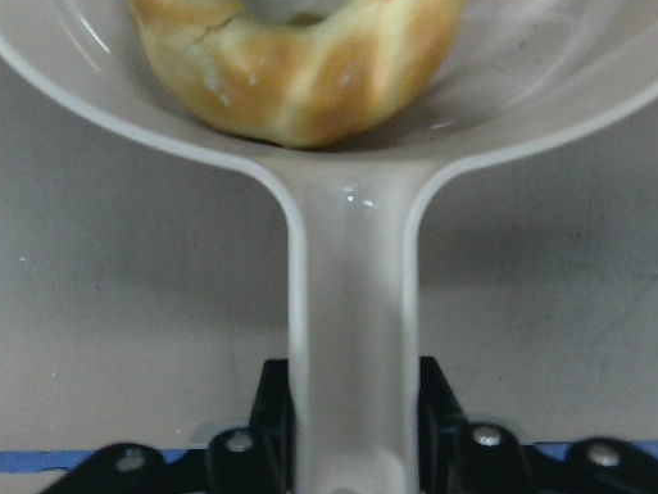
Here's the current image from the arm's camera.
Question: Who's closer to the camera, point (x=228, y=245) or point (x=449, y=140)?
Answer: point (x=449, y=140)

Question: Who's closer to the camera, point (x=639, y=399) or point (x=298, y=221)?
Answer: point (x=298, y=221)

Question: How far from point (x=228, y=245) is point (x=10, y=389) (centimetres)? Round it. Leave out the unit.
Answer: 10

